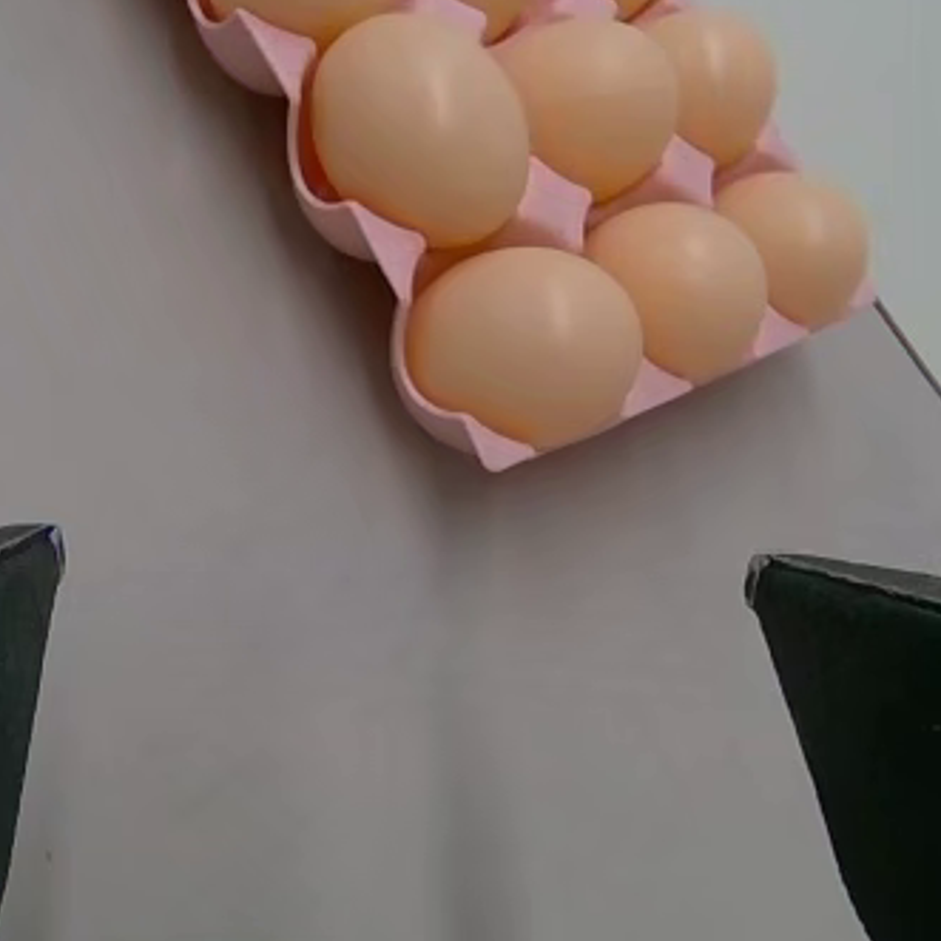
<question>How much jaw opening does the egg seen at (x=524, y=342) require, in centimetres?</question>
<answer>For the egg seen at (x=524, y=342), the width is 4.2 centimeters.</answer>
